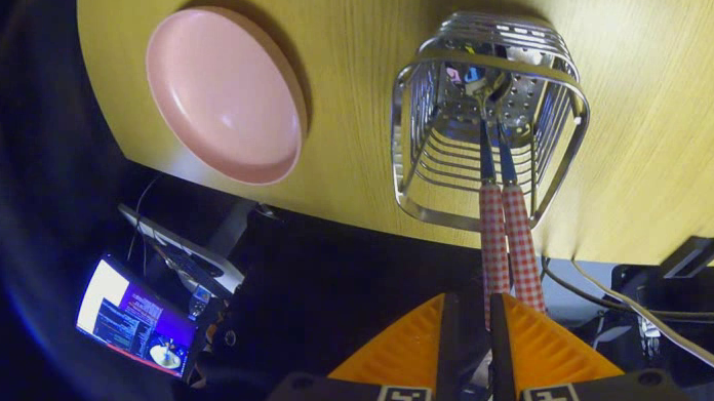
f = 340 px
- Which is at less depth: the wooden table @ <685, 43> or the spot at pixel <420, 395>?
(1) the spot at pixel <420, 395>
(2) the wooden table @ <685, 43>
- (1) the spot at pixel <420, 395>
- Between the wooden table @ <685, 43> and the spot at pixel <232, 127>, what's the distance?
(1) 41.0 cm
(2) 182.3 cm
(3) 86.5 cm
- (1) 41.0 cm
- Which is farther out, the spot at pixel <275, 89> or the spot at pixel <278, 150>?
(1) the spot at pixel <278, 150>
(2) the spot at pixel <275, 89>
- (1) the spot at pixel <278, 150>
- Verify: the spot at pixel <320, 31> has smaller depth from the camera than the spot at pixel <232, 127>.
(1) No
(2) Yes
- (2) Yes
- how far the spot at pixel <275, 89> from the spot at pixel <420, 395>
(1) 17.6 cm
(2) 28.2 cm
(3) 72.1 cm
(4) 45.1 cm
- (2) 28.2 cm
- Give the depth of the spot at pixel <357, 216> relative to the camera.
(1) 22.6 cm
(2) 13.3 cm
(3) 65.4 cm
(4) 38.5 cm
- (4) 38.5 cm
- Judging from the image, how far is the spot at pixel <278, 150> from the spot at pixel <320, 31>?
(1) 7.1 cm
(2) 14.4 cm
- (2) 14.4 cm
- The spot at pixel <692, 132> is less than 6 cm from camera, true?
(1) Yes
(2) No
- (2) No
